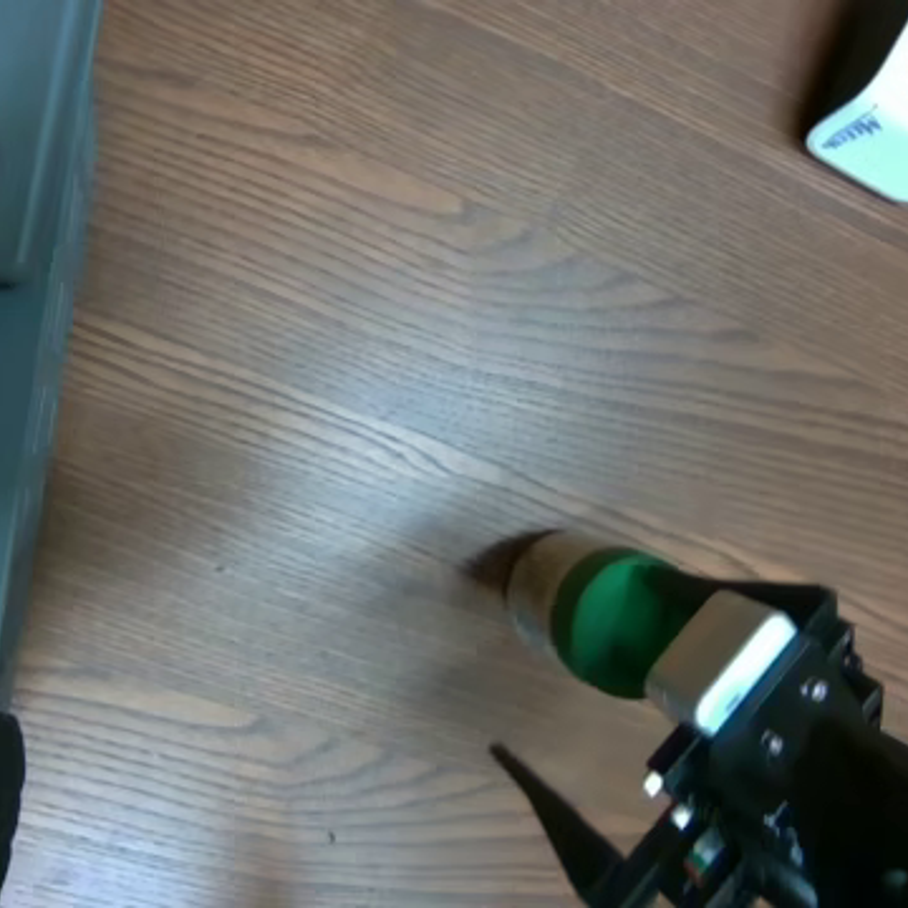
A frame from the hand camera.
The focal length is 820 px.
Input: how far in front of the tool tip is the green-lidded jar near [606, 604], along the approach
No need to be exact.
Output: approx. 9 in
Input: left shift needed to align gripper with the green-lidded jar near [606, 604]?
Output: no
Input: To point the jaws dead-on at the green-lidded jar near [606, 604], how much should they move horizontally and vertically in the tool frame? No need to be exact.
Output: 4 in to the right; 6 in down
